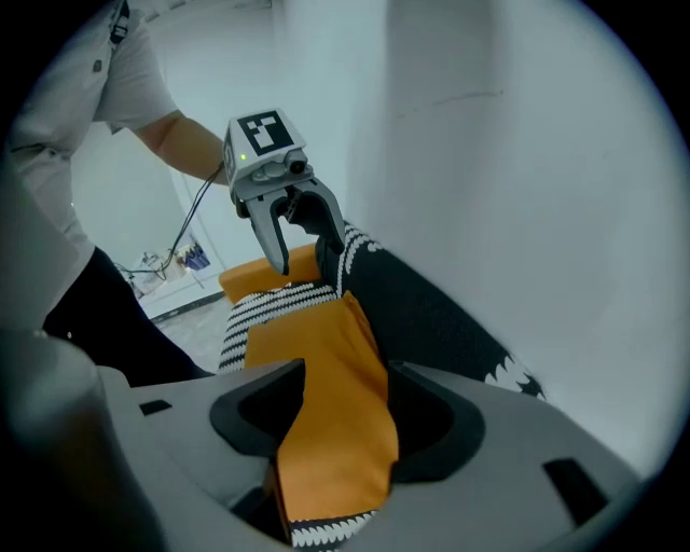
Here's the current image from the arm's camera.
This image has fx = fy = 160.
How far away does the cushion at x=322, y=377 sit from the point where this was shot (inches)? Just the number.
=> 12.0
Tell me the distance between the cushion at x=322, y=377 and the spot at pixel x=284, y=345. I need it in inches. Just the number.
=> 5.3
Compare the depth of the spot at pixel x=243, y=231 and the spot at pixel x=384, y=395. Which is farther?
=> spot at pixel x=243, y=231
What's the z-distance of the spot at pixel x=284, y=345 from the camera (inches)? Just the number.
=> 14.9
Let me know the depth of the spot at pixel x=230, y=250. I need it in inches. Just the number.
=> 50.5
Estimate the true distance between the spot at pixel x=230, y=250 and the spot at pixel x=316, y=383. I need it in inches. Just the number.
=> 57.5
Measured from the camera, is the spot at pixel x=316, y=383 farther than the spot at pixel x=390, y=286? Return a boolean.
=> false
